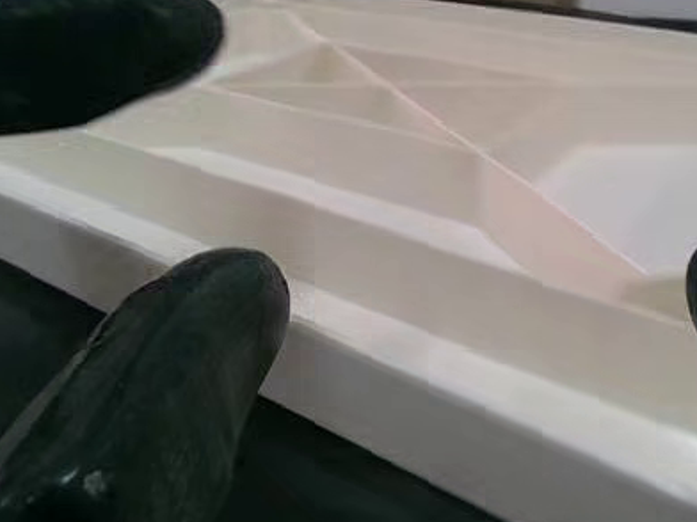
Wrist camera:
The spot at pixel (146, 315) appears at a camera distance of 8 centimeters.
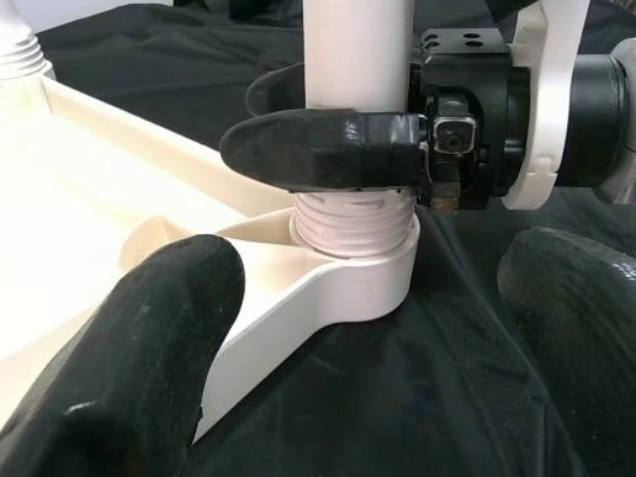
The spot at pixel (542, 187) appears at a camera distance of 17 centimeters.
